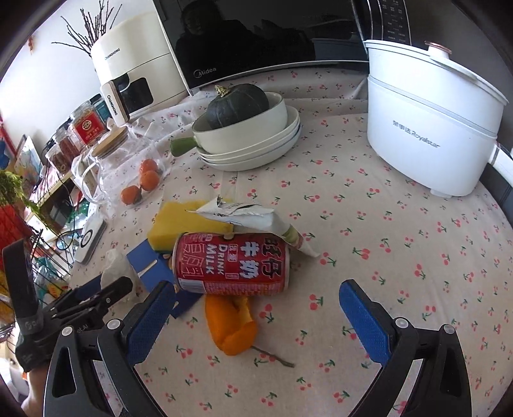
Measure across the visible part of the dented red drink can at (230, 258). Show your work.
True size: about 4.7 cm
Edges: (230, 294), (231, 233)
Apparent size = sqrt((231 - 230)^2 + (294 - 233)^2) = 61 px
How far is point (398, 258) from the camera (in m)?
0.15
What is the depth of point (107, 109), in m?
0.43
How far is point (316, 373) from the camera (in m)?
0.12
